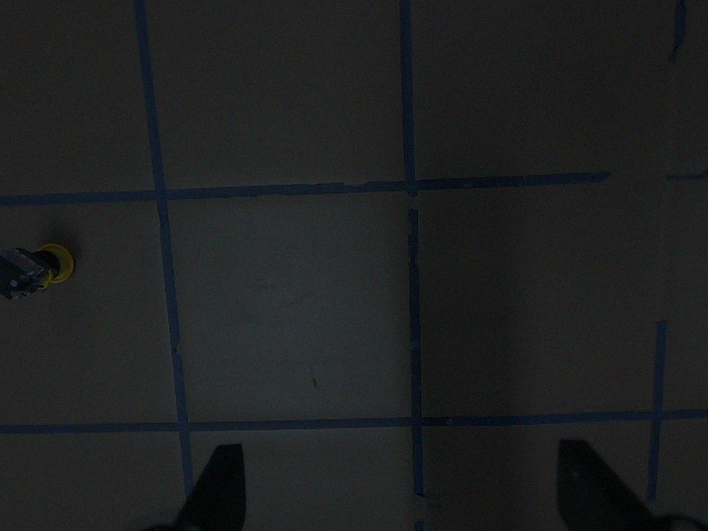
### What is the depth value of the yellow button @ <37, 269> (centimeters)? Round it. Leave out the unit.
45

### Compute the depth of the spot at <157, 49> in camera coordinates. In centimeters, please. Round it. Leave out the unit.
47

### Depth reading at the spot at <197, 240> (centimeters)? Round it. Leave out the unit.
50

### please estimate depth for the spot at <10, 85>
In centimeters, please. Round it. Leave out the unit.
48

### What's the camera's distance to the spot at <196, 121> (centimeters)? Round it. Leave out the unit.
48

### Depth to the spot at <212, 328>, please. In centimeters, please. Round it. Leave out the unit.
51

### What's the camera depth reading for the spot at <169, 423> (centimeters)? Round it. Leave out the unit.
53

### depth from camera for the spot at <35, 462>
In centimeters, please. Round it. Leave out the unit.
54

